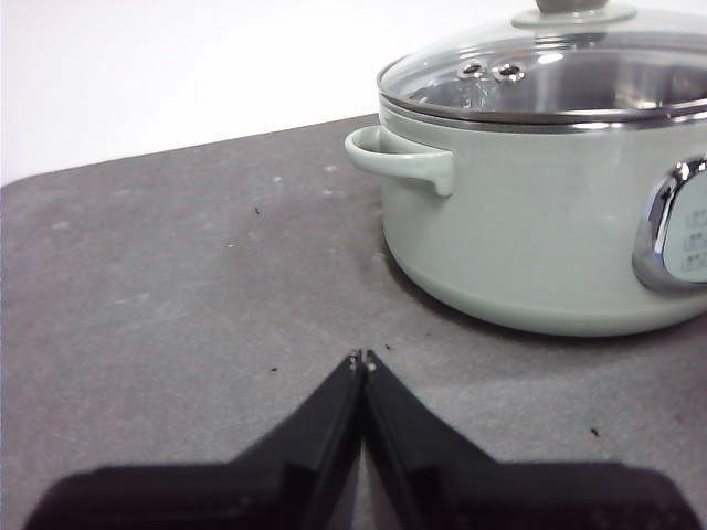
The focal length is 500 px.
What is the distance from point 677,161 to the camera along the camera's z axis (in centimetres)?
22.5

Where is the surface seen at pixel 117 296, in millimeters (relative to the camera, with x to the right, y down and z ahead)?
(-198, 25, 410)

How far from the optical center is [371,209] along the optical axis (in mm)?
494

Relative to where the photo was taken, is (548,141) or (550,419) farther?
(550,419)

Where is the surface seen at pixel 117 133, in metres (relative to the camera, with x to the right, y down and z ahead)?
(-0.352, -0.191, 0.726)

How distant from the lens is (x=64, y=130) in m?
0.707

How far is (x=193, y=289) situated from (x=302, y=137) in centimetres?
37.6

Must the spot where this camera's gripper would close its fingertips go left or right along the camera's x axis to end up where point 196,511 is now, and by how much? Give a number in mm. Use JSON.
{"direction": "left", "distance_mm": 17}

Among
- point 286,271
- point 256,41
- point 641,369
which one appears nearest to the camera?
point 641,369

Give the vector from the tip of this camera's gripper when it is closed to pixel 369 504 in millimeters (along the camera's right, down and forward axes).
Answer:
(4, 81, 94)

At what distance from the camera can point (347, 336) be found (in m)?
0.334

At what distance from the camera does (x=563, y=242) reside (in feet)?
0.819

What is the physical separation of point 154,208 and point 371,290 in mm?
315

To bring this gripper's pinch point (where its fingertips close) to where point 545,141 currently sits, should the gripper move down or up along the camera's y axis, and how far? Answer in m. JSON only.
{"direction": "up", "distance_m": 0.084}

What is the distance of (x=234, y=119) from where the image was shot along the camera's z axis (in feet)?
2.486

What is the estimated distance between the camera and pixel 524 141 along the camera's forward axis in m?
0.235

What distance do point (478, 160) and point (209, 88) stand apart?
1.930ft

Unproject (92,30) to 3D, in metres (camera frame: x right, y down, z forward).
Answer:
(-0.353, -0.308, 0.659)

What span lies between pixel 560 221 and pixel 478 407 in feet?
0.348

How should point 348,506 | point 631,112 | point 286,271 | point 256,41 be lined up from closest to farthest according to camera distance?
point 348,506
point 631,112
point 286,271
point 256,41

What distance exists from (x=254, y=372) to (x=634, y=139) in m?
0.242

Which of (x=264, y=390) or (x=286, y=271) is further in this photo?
(x=286, y=271)

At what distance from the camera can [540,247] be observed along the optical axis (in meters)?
0.256

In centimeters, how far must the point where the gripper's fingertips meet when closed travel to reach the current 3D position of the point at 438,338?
19.5

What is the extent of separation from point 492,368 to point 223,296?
0.213m

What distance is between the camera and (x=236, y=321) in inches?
14.30

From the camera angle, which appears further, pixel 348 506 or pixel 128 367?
pixel 128 367
